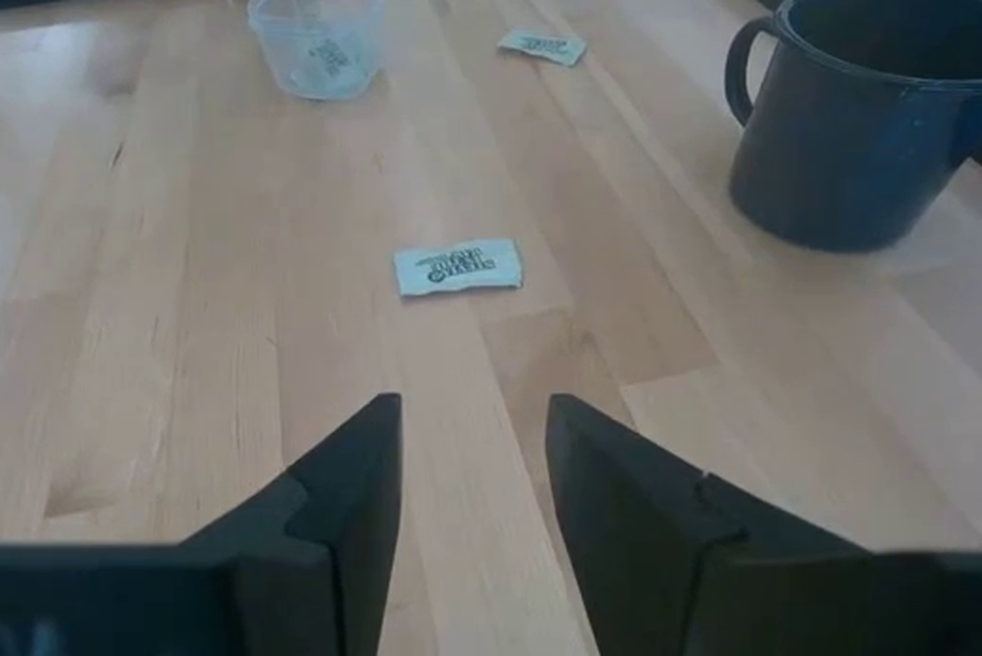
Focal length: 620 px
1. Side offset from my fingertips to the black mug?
right by 172 millimetres
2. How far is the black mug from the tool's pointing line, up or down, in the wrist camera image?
up by 66 millimetres
